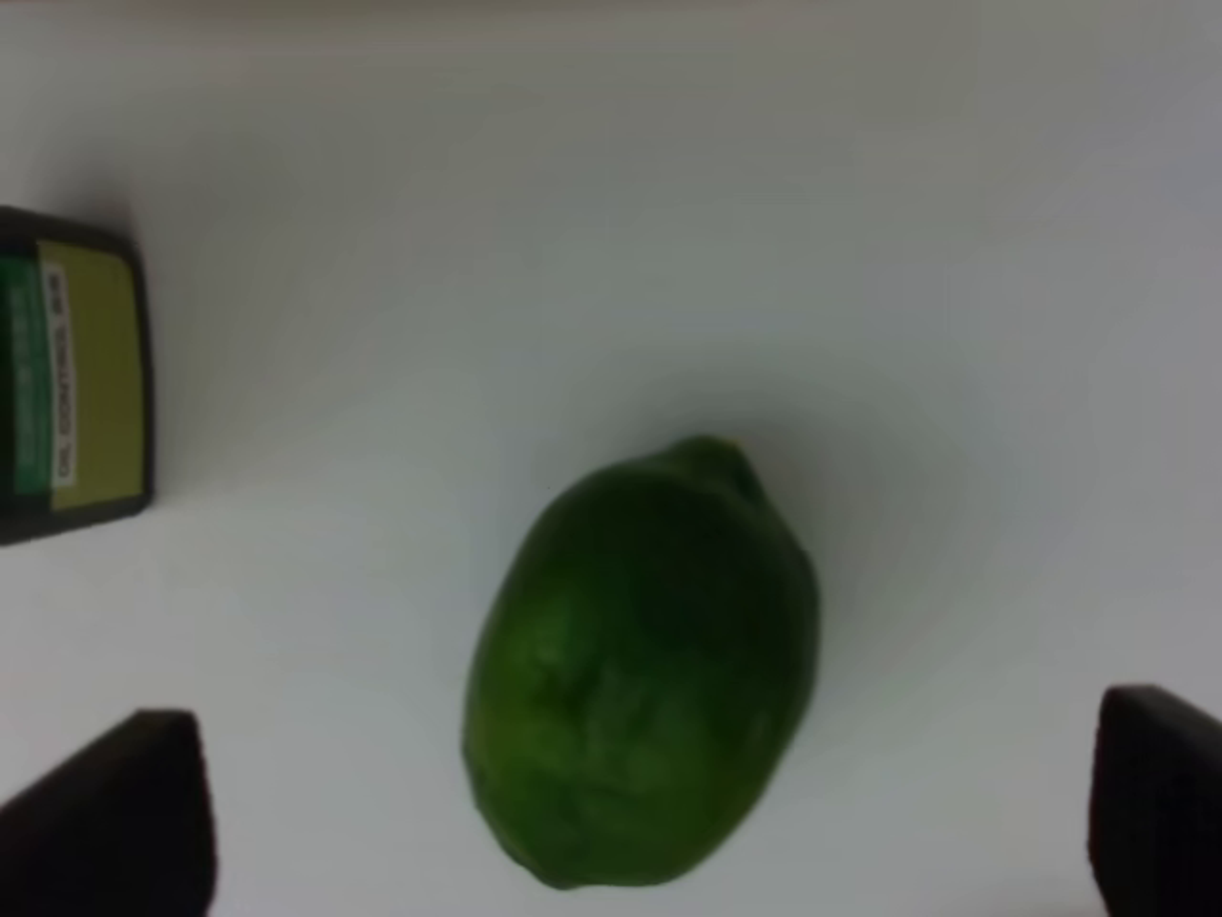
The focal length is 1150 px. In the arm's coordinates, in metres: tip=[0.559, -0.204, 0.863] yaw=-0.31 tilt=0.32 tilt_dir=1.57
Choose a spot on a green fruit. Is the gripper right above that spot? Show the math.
Green fruit: pixel (642, 663)
Where the gripper would land: (679, 598)
Error right in the image ≈ -0.006 m
Error up in the image ≈ -0.011 m
Image right, in the arm's axes = (cos(yaw), sin(yaw)) = (cos(-0.31), sin(-0.31)) = (0.952, -0.305)
Image up, in the arm's axes = (-sin(yaw), cos(yaw)) = (0.305, 0.952)
Move = error right · image right + error up · image up = -0.006 · (0.952, -0.305) + (-0.011) · (0.305, 0.952) = (-0.009, -0.009) m
Goal = tip + move = (0.559, -0.204) + (-0.009, -0.009) = (0.550, -0.213) m
Length of the move = √((-0.009)² + (-0.009)²) = 0.013 m
Lined up (within 0.02 m)? 0.013 < 0.02, so yes
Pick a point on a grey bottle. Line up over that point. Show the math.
Grey bottle: pixel (65, 377)
Where the gripper would land: (679, 598)
Error right in the image ≈ -0.123 m
Error up in the image ≈ 0.038 m
Image right, in the arm's axes = (cos(yaw), sin(yaw)) = (cos(-0.31), sin(-0.31)) = (0.952, -0.305)
Image up, in the arm's axes = (-sin(yaw), cos(yaw)) = (0.305, 0.952)
Move = error right · image right + error up · image up = -0.123 · (0.952, -0.305) + 0.038 · (0.305, 0.952) = (-0.106, 0.074) m
Goal = tip + move = (0.559, -0.204) + (-0.106, 0.074) = (0.453, -0.130) m
Length of the move = √((-0.106)² + 0.074²) = 0.129 m
Lined up to begin with (within 0.02 m)? 0.129 ≥ 0.02, so no
